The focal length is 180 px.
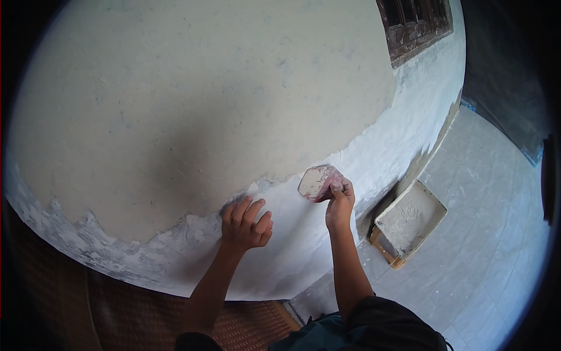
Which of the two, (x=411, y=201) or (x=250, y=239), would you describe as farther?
(x=411, y=201)

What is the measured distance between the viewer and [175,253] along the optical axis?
332 millimetres

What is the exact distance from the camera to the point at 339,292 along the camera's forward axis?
0.330 meters

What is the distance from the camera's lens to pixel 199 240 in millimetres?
348

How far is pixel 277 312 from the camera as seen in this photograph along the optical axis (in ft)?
3.490

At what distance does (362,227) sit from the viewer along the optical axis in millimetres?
994

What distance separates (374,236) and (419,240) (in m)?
0.396

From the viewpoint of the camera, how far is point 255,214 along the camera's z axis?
0.998ft

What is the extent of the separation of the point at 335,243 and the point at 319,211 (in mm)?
173

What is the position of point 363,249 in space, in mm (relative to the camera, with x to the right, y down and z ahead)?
(628, 527, 1183)

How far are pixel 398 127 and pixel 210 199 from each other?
638 mm

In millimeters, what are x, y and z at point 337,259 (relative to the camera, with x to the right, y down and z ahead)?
(130, 180, 366)

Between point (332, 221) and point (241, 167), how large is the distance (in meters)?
0.232

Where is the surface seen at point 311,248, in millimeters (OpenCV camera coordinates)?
(131, 286, 710)

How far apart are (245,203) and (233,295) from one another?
577mm

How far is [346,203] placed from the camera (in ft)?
1.232

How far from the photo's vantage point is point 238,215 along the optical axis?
0.301 meters

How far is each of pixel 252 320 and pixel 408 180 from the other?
133.9 cm

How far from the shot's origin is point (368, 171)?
581 mm

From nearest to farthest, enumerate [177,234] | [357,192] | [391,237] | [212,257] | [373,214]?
[177,234] → [212,257] → [357,192] → [391,237] → [373,214]

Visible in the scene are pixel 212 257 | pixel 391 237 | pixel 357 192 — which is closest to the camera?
pixel 212 257

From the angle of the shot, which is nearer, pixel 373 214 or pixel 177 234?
pixel 177 234

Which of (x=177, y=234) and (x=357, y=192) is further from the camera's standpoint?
(x=357, y=192)
